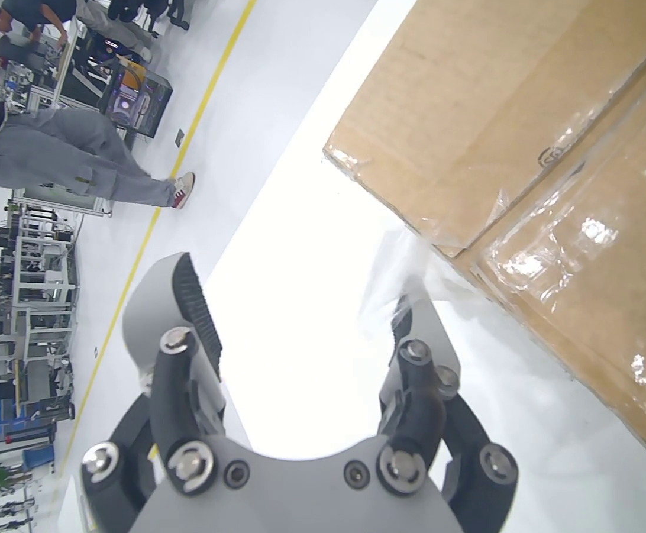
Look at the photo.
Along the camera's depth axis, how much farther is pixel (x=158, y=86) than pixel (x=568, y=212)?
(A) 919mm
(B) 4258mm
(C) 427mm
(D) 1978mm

(D) 1978mm

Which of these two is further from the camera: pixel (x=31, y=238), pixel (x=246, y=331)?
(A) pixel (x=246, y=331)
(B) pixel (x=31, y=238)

(B) pixel (x=31, y=238)

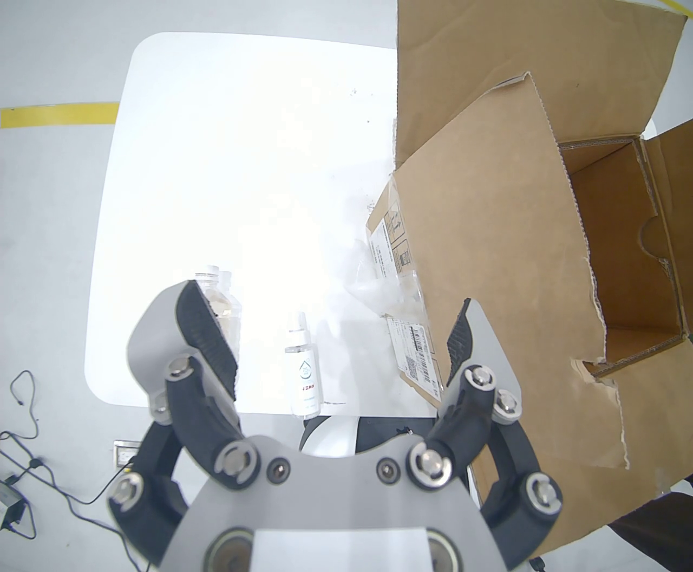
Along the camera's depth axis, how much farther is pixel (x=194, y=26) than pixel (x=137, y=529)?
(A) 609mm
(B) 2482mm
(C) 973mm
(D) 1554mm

(C) 973mm

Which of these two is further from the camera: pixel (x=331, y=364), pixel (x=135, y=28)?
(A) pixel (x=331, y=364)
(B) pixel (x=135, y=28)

(B) pixel (x=135, y=28)

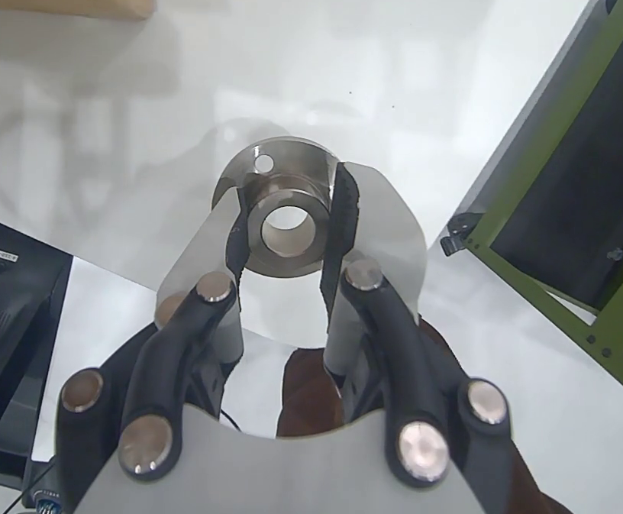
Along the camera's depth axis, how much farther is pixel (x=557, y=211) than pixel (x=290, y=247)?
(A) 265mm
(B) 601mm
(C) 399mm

(B) 601mm

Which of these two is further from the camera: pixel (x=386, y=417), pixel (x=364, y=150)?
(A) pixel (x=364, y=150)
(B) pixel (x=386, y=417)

(A) pixel (x=364, y=150)

